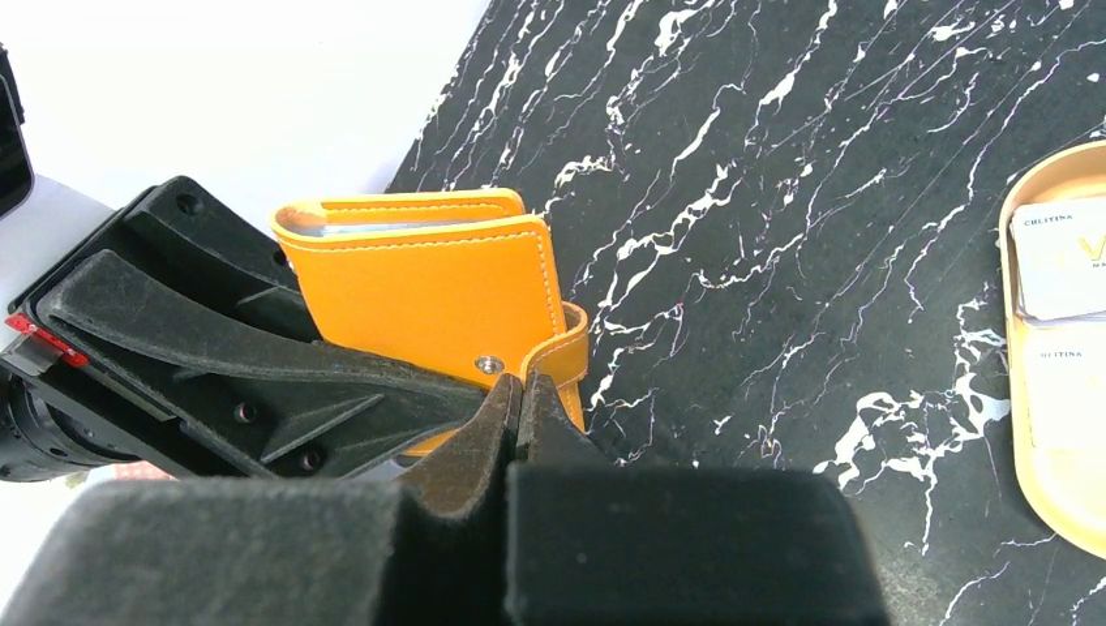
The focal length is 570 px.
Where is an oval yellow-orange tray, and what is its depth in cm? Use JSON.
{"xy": [1062, 475], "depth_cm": 27.5}
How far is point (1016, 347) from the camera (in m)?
0.28
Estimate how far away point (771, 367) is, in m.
0.38
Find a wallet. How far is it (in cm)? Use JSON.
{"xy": [424, 268], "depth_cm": 14.9}
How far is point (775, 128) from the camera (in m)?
0.41
